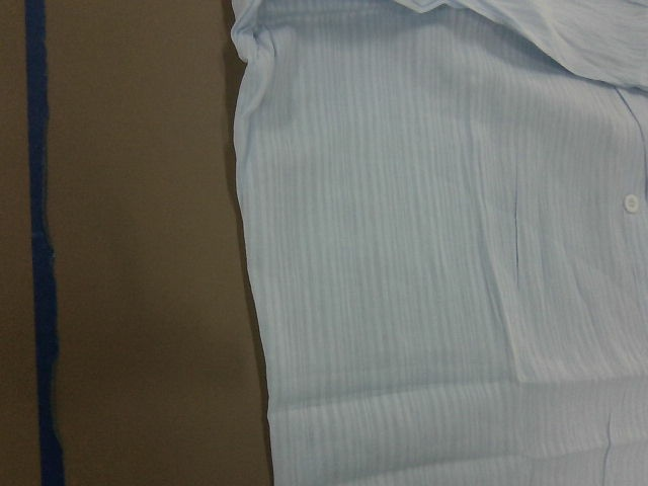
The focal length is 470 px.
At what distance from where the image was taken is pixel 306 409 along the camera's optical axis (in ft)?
0.79

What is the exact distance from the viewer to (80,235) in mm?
230

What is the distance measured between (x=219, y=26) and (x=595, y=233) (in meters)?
0.26

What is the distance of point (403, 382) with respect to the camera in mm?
256

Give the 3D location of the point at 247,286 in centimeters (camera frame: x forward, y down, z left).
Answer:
(24.6, 2.1, 4.0)

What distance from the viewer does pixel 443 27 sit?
0.962 ft

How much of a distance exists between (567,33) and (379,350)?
0.817 ft

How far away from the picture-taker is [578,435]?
10.89 inches

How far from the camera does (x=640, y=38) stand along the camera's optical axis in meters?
0.34

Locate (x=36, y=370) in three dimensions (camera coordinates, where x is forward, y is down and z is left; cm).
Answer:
(21.7, 5.8, 13.3)

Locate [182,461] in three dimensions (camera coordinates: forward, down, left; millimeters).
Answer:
(226, 104, 68)

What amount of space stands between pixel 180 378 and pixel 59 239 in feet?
0.29

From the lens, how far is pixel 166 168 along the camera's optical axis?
0.24 m

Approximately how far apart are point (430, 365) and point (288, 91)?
172 mm

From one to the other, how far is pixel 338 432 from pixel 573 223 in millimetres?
197

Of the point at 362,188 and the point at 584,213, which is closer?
the point at 362,188

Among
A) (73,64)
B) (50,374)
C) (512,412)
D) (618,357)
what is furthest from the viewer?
(618,357)

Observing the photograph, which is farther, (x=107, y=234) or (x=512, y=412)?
(x=512, y=412)

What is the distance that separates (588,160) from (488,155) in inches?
2.93

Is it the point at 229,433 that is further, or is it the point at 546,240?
the point at 546,240

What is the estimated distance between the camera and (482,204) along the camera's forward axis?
11.23 inches

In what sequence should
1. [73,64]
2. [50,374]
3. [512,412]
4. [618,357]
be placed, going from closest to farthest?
[50,374], [73,64], [512,412], [618,357]

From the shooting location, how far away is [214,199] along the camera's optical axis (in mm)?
248
